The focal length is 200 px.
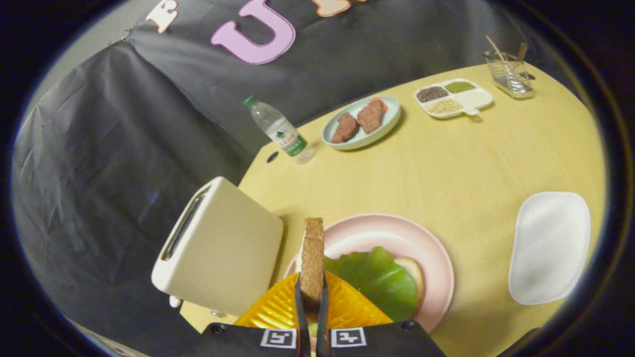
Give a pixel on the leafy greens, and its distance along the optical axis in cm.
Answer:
[377, 276], 17.6 cm

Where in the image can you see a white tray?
(549,246)

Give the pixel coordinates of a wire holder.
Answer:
(508, 73)

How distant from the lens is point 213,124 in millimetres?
888

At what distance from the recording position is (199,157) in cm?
83.9

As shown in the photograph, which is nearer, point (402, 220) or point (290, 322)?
point (290, 322)

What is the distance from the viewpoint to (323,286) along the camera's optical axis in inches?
4.20

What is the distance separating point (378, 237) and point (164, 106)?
41.38 inches

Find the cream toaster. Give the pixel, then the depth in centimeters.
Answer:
(222, 248), 24.8 centimeters

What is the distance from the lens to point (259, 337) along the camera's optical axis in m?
0.052

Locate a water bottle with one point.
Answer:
(279, 129)

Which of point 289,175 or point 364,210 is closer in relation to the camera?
point 364,210

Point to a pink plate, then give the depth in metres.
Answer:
(408, 235), 0.210 metres

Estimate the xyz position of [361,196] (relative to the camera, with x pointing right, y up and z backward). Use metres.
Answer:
(0.072, -0.034, -0.325)

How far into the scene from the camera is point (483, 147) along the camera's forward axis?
23.4 centimetres

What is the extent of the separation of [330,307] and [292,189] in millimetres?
392

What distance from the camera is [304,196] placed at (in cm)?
42.1

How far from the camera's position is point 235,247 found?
0.268 metres

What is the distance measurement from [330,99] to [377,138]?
406 millimetres

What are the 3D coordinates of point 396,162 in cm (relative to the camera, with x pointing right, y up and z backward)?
(13.6, 3.4, -33.1)

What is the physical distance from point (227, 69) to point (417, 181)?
2.613ft

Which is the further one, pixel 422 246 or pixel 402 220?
pixel 402 220

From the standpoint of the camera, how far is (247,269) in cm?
26.5
